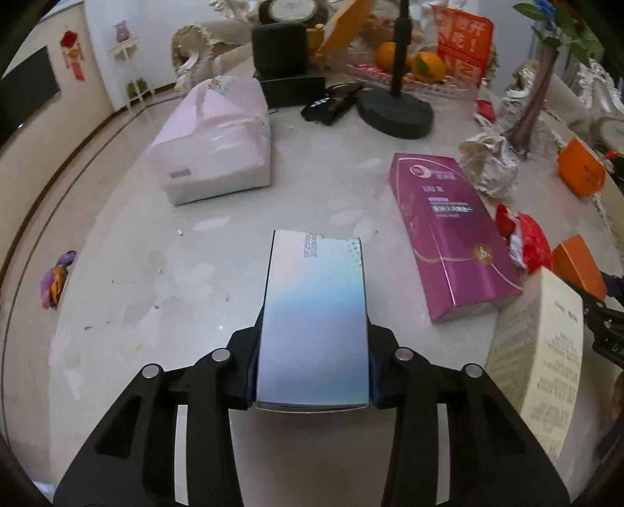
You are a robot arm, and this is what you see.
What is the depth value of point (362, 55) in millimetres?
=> Approx. 364 millimeters
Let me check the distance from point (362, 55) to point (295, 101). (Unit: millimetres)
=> Approx. 268 millimeters
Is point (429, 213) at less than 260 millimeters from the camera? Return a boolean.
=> True
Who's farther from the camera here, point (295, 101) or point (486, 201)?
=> Point (295, 101)
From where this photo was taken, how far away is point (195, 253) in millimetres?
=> Approx. 151 millimeters
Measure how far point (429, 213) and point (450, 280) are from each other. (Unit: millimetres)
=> Approx. 44 millimeters
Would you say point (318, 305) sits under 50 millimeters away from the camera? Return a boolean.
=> False
